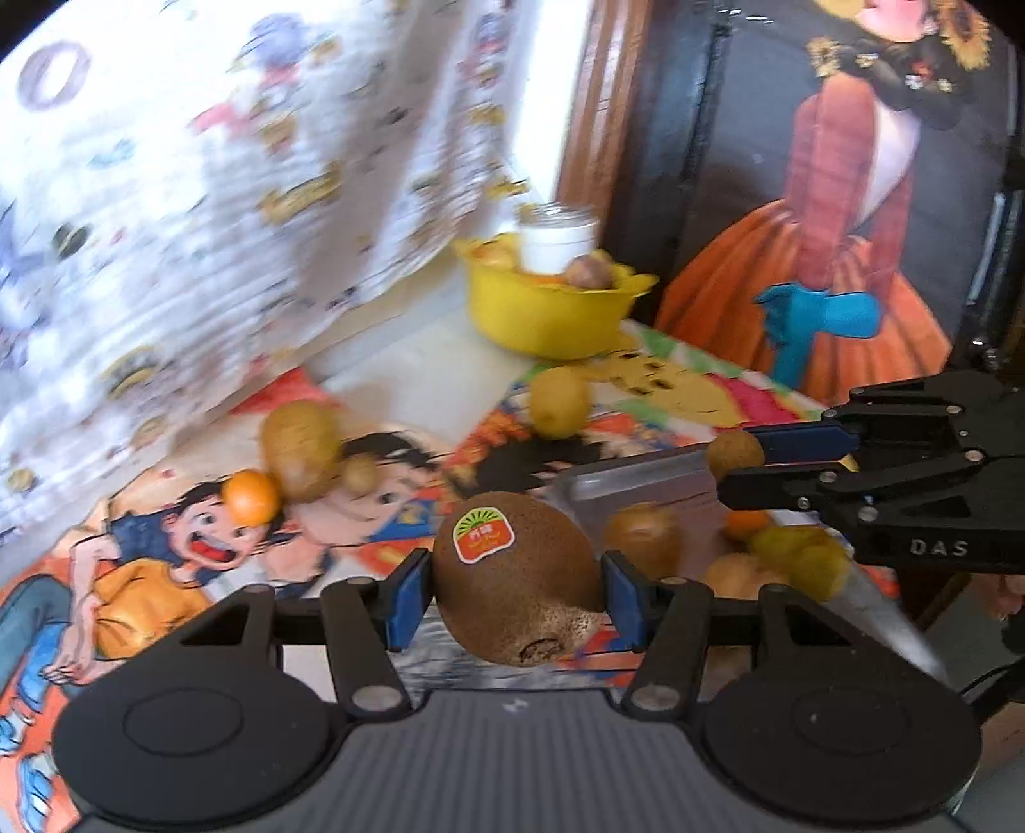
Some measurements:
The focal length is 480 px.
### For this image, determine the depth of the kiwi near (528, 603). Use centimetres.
12.9 centimetres.

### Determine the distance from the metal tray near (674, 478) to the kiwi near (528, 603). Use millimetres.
263 millimetres.

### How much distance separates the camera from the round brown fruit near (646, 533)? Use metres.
0.254 metres.

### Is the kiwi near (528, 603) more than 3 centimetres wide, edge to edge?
Yes.

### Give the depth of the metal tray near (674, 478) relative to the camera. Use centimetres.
36.2 centimetres.

